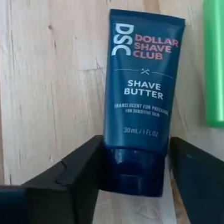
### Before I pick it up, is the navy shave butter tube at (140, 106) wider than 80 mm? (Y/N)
N.

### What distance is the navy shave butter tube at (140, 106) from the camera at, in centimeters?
About 9.4 cm.

